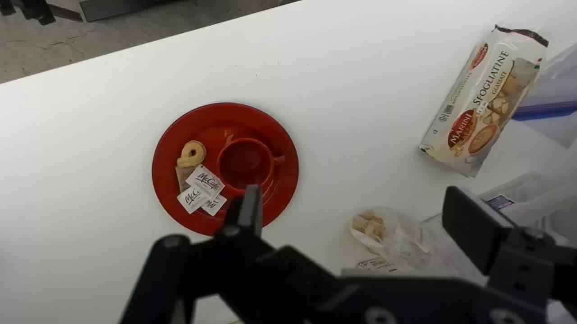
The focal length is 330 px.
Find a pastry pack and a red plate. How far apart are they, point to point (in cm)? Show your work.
Pastry pack: pixel (487, 101), depth ≈ 59.5 cm
Red plate: pixel (275, 198), depth ≈ 62.6 cm
Difference across the image ≈ 42.1 cm
Depth difference = 62.6 − 59.5 = 3.1 cm
Distance = √(difference across the image² + depth difference²) = √(42.1² + 3.1²) = 42.2 cm
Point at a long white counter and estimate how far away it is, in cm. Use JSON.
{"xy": [333, 103], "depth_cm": 60.7}
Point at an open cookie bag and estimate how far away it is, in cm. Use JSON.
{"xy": [369, 225], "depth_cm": 66.9}
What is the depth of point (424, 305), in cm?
8.6
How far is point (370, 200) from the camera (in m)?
0.69
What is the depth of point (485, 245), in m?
0.13
